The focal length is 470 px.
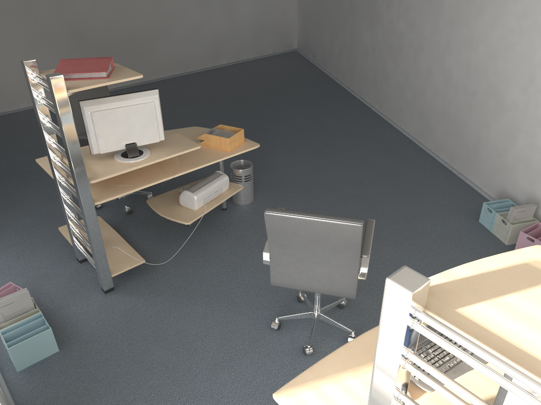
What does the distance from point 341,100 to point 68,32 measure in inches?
161

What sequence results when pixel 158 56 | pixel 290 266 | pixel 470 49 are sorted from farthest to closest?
pixel 158 56, pixel 470 49, pixel 290 266

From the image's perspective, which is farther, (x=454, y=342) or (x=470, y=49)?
(x=470, y=49)

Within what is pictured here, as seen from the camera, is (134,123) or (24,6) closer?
(134,123)

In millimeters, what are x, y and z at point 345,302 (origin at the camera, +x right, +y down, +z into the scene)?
(508, 684, 3185)

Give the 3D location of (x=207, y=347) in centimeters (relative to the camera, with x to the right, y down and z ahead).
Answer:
(-39, 91, 292)

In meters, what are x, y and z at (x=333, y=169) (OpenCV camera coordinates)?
(0.68, -0.36, 5.02)

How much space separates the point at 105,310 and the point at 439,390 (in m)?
2.62

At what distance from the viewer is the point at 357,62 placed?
6933 millimetres

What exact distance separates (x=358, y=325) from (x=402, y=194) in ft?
6.05

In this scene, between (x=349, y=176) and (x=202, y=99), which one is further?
(x=202, y=99)

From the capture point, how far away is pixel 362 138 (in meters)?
5.71

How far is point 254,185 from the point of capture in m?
4.72

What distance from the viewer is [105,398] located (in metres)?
2.61

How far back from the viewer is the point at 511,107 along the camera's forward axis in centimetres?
402

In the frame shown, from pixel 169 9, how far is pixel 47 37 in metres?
2.00

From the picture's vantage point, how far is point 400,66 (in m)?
5.74

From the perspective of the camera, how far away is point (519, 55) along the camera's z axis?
3.85 m

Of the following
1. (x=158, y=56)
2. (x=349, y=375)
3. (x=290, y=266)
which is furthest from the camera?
(x=158, y=56)

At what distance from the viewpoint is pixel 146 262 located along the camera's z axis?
3.42 metres

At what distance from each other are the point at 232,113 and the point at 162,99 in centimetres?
126

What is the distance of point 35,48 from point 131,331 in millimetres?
5224

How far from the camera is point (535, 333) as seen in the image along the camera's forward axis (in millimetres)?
1042
